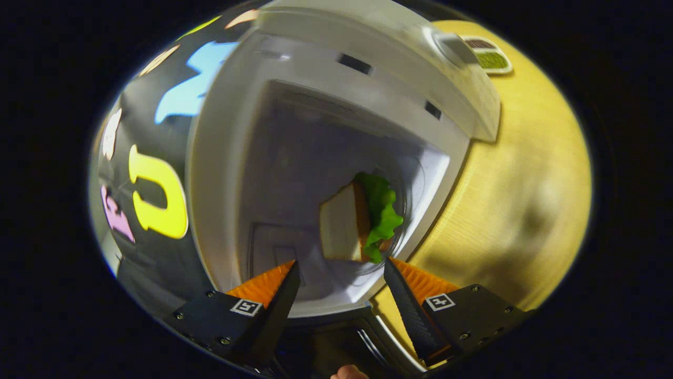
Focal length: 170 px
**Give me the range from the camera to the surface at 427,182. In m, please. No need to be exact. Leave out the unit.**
0.17

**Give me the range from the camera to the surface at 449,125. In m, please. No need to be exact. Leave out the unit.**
0.12

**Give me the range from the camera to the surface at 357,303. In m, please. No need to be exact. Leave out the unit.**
0.22

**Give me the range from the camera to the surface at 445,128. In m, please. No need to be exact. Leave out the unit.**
0.12

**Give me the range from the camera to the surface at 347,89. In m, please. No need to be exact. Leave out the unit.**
0.08

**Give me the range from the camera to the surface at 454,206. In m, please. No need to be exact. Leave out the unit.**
0.18

